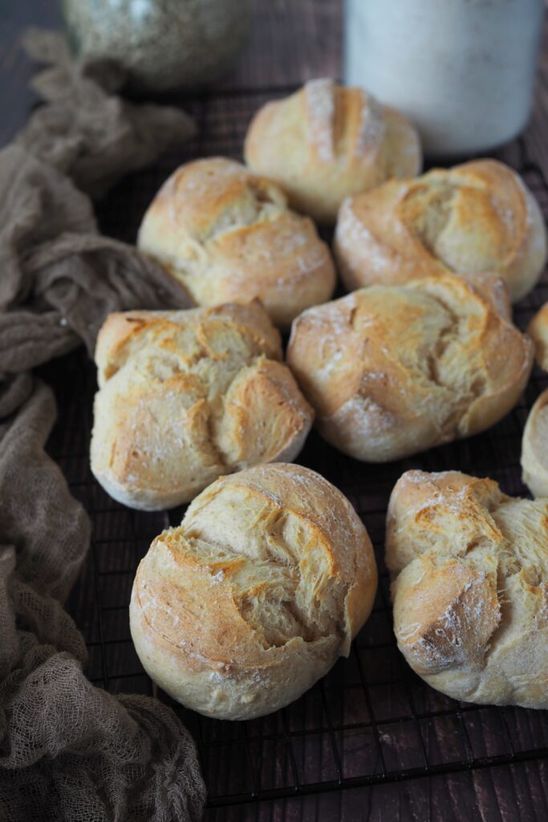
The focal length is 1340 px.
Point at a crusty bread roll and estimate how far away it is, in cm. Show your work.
Position in the image: (253, 592)
Edge pixels: (169, 693), (337, 490)
Apparent size = √((337 - 169)² + (693 - 490)²) = 264 px
True size ≈ 9.2 cm
Distance = focal length · true size / apparent size = 1340 · 9.2 / 264 = 46.7 cm
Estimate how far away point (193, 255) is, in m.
0.601
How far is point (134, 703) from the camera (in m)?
0.473
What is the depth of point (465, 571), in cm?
46.6
